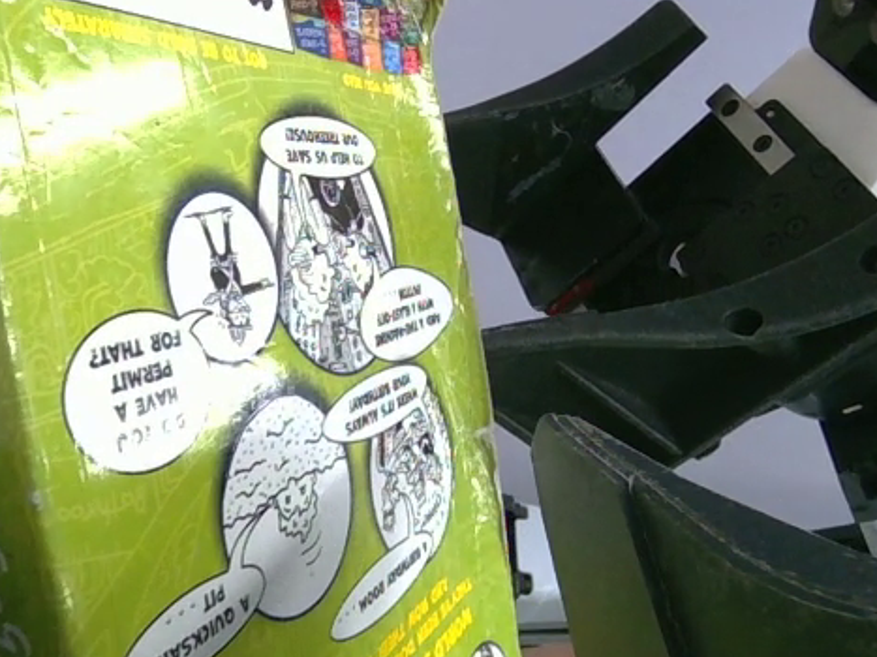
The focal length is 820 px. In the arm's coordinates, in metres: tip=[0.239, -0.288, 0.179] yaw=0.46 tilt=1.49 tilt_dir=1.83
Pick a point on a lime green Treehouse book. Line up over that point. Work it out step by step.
Lime green Treehouse book: at (130, 38)
Where the gripper would land: (288, 432)
Error right in the image ~ -0.061 m
Error up in the image ~ 0.037 m
Image right, in the arm's axes = (cos(yaw), sin(yaw)) = (cos(0.46), sin(0.46)) = (0.896, 0.444)
Image up, in the arm's axes = (-sin(yaw), cos(yaw)) = (-0.444, 0.896)
Move = error right * image right + error up * image up = -0.061 * (0.896, 0.444) + 0.037 * (-0.444, 0.896) = (-0.071, 0.006) m
Target = tip + move = (0.239, -0.288) + (-0.071, 0.006) = (0.168, -0.282) m
Length of the move = sqrt((-0.071)**2 + 0.006**2) = 0.071 m
Lined up before moving (within 0.02 m)? 0.071 >= 0.02, so no
